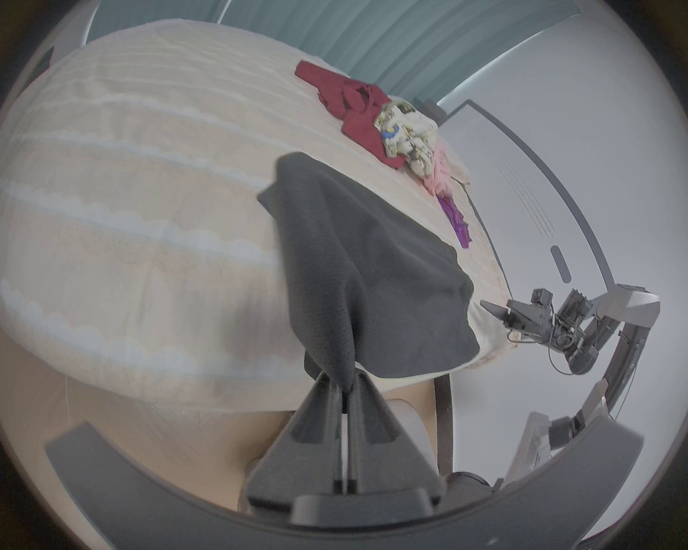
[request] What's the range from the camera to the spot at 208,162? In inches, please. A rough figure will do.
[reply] 5in.
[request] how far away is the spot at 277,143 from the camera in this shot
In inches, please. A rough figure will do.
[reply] 7in.
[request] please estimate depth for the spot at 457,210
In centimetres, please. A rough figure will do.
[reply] 50cm.
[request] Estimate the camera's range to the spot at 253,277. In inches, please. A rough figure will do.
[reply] 5in.
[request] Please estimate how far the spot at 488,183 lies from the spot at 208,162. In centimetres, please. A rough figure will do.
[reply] 111cm.
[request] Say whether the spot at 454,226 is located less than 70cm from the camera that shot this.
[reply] Yes.
